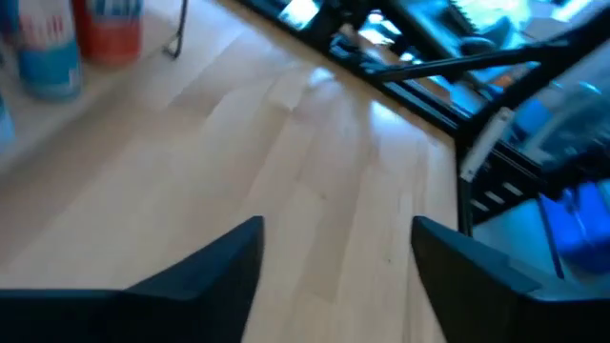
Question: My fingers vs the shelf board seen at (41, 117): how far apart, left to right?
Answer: 0.247 m left, more or less.

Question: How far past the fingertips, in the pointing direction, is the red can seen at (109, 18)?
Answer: Roughly 0.213 m.

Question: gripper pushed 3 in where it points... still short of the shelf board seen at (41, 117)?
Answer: yes

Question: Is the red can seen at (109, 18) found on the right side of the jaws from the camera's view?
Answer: no

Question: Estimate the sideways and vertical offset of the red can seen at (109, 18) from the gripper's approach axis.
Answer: Shift 0.192 m left and 0.094 m up.

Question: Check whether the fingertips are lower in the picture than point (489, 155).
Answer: Yes.

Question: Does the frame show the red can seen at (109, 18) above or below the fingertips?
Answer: In the frame, the red can seen at (109, 18) is above the fingertips.

